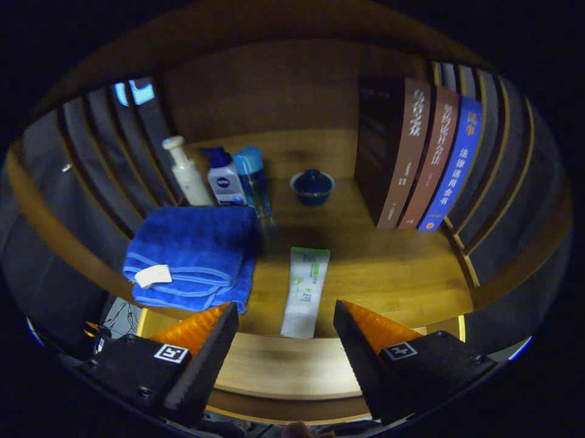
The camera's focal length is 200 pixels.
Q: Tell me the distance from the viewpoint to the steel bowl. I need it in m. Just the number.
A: No steel bowl in view
Q: At which pixel can you see the small dark blue lidded bowl, and how far away, in m?
A: (312, 185), 0.324 m
Q: Give a pixel on a white pump bottle, and its distance along the optical axis in m.
A: (186, 171), 0.281 m
Q: Work out how far the folded blue towel is from the camera's viewpoint. I need it in m. Just the number.
A: 0.214
Q: How far is it from the wooden countertop at (397, 267) over to the point at (247, 311) (m)? Just the number.
A: 0.212
Q: Please tell me the depth of the point at (134, 198) as seen from the camera. I need it in m. Just the number.
A: 0.250
Q: Give me the depth of the point at (428, 249). I need it in m. Just the number.
A: 0.259
